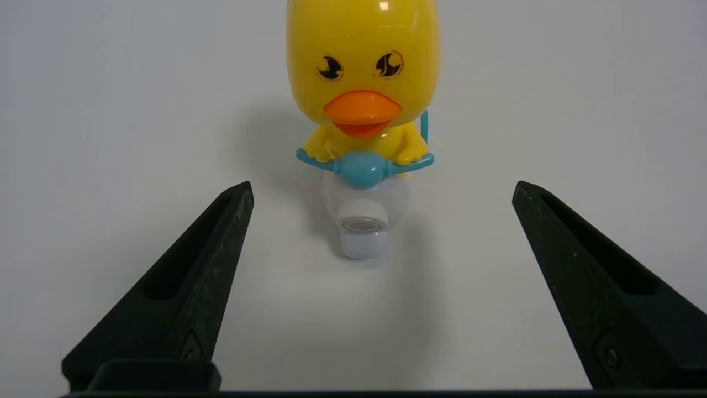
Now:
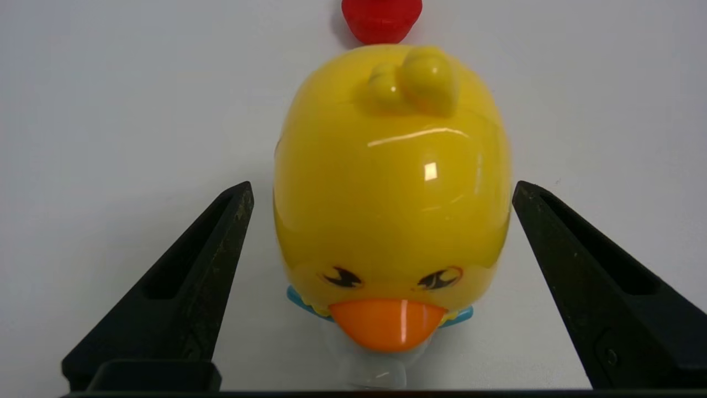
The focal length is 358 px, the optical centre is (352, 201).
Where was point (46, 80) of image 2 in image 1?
[90, 46]
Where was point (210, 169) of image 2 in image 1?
[230, 104]
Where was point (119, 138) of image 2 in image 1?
[153, 85]
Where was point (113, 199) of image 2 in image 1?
[151, 131]
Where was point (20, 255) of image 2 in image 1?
[79, 174]
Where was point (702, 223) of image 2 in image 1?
[636, 126]
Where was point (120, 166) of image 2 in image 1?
[156, 106]
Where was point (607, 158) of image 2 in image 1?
[560, 82]
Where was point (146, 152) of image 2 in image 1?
[176, 95]
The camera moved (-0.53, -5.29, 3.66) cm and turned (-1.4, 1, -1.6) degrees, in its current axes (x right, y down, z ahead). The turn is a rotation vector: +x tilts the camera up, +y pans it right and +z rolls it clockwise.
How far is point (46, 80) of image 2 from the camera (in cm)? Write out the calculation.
Same point in image 1: (90, 46)
Lens distortion: small
With the camera's turn undone = (90, 46) rotated by (1.4, -1, 1.6) degrees = (82, 26)
Shift in y = 26 - 80 = -54 px
Pixels from centre = 26 - 201 = -175 px
Depth = (focal length × move down - pixels from centre × move ahead) / shift = (358 × (-5.29) - (-175) × 3.66) / (-54) = (-1893.82 - (-640.5)) / (-54) = -1253.32 / (-54) = 23.2 cm
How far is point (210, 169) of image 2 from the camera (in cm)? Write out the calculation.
Same point in image 1: (230, 104)
Lens distortion: small
With the camera's turn undone = (230, 104) rotated by (1.4, -1, 1.6) degrees = (225, 90)
Shift in y = 90 - 169 = -79 px
Pixels from centre = 90 - 201 = -111 px
Depth = (focal length × move down - pixels from centre × move ahead) / shift = (358 × (-5.29) - (-111) × 3.66) / (-79) = (-1893.82 - (-406.26)) / (-79) = -1487.56 / (-79) = 18.8 cm
